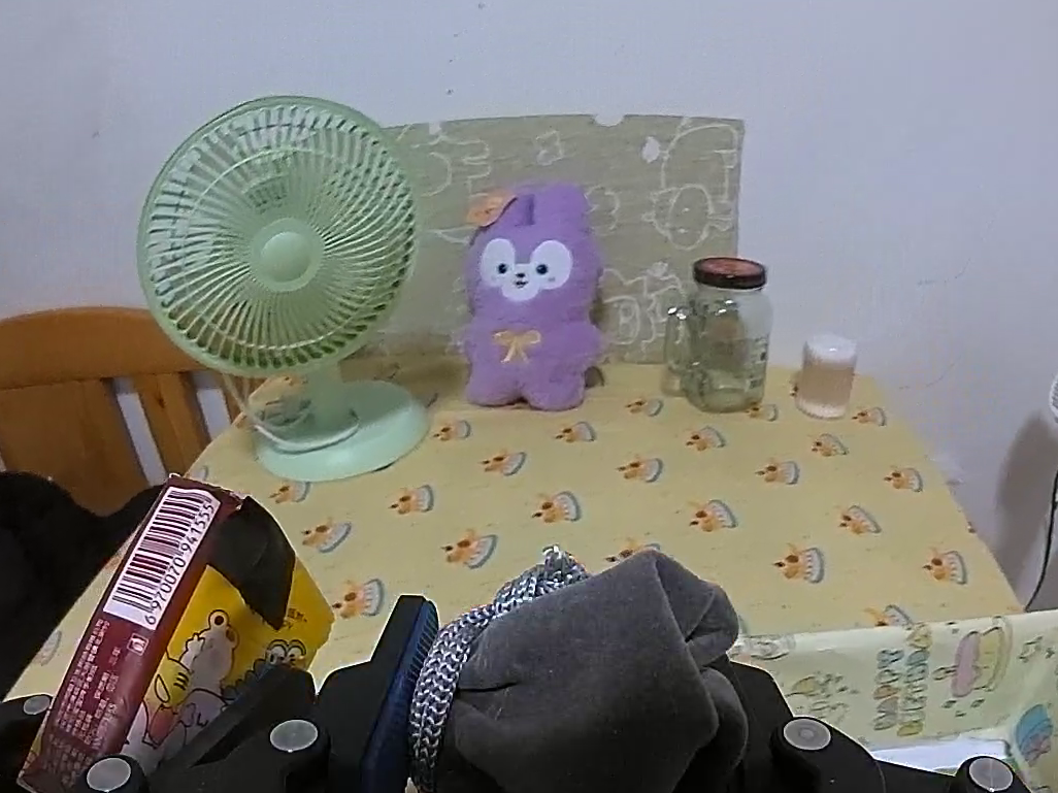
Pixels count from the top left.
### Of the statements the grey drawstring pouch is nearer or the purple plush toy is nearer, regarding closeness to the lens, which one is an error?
The purple plush toy is nearer

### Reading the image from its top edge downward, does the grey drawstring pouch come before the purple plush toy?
No

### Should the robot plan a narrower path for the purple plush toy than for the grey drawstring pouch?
No

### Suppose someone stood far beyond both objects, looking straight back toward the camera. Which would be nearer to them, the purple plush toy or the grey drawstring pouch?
The purple plush toy

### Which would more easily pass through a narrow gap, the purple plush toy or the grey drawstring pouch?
The grey drawstring pouch

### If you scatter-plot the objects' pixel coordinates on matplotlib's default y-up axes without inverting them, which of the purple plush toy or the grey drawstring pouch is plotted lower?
The purple plush toy

